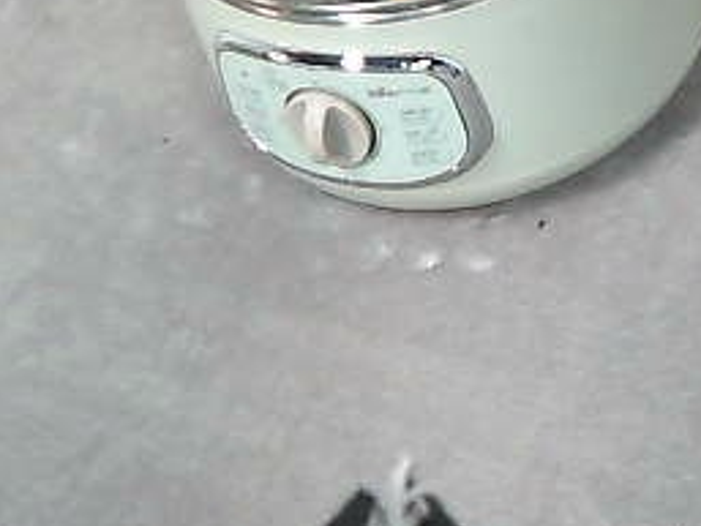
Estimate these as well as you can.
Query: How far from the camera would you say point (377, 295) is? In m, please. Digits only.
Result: 0.555
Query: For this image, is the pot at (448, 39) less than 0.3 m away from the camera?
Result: No
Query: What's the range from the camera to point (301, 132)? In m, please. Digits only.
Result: 0.514
